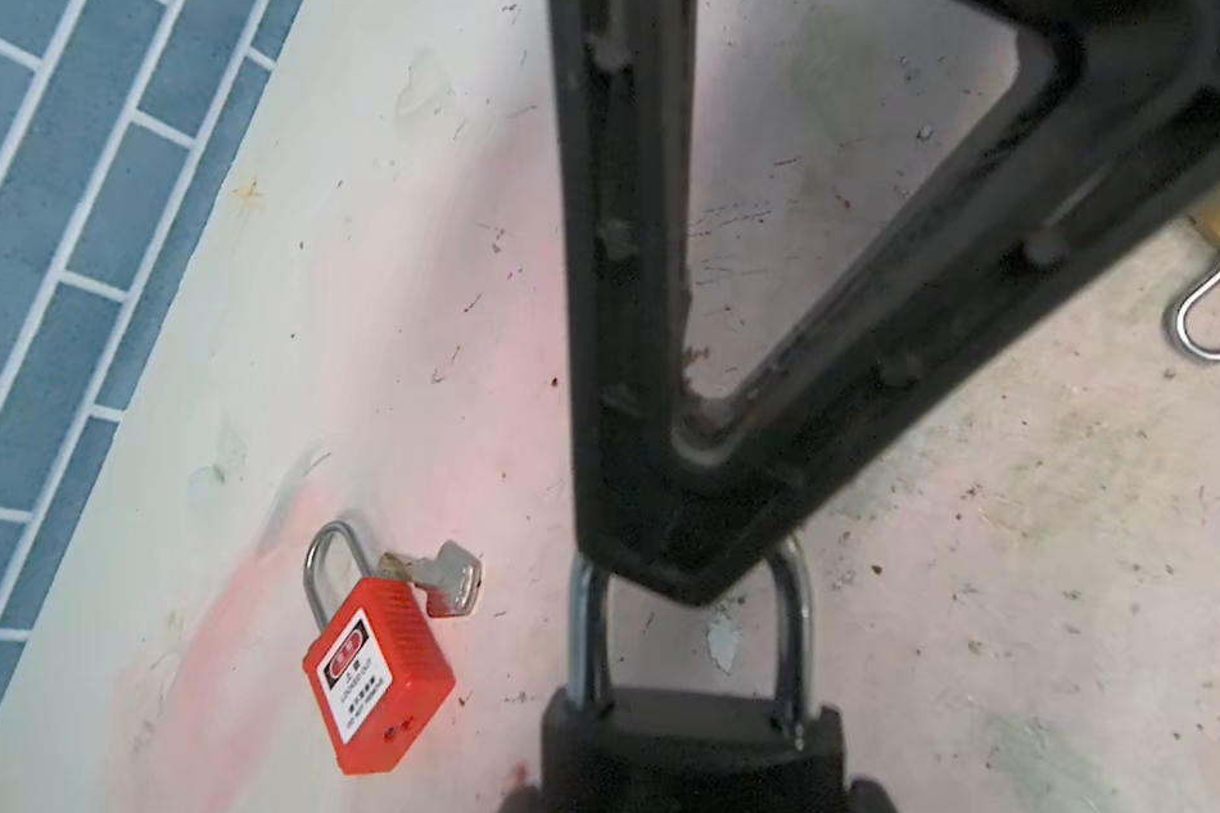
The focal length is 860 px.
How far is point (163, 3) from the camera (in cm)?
48.6
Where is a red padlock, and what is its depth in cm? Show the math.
Pixel: (375, 664)
Edge pixels: (303, 667), (427, 620)
Size in pixels = √((427 − 303)² + (667 − 620)²) = 133 px
Real size ≈ 4.7 cm
Depth = focal length × real size / size in pixels = 860 × 4.7 / 133 = 30.4 cm
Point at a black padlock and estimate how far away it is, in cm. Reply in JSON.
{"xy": [691, 787], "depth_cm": 8.6}
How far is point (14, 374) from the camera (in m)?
0.467
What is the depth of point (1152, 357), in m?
0.199
